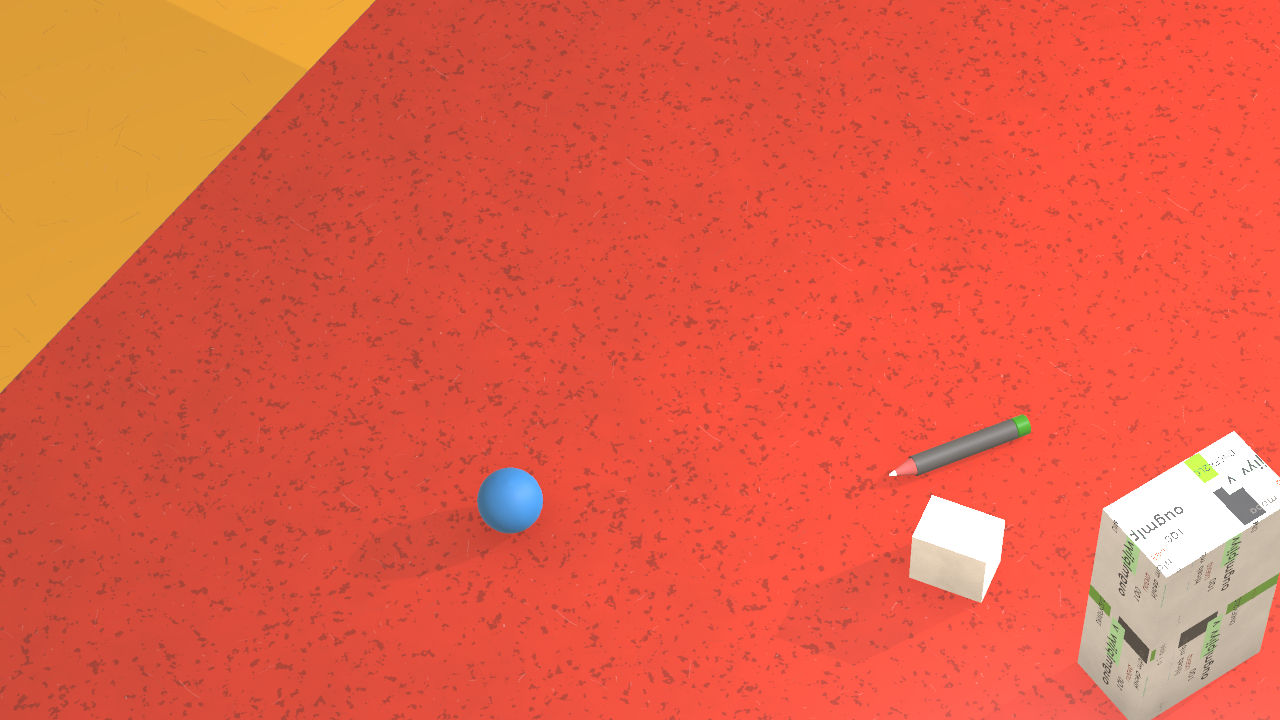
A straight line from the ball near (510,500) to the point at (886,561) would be 0.25 m long.
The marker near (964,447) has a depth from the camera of 2.04 m.
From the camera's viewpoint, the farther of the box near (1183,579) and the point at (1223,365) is the point at (1223,365).
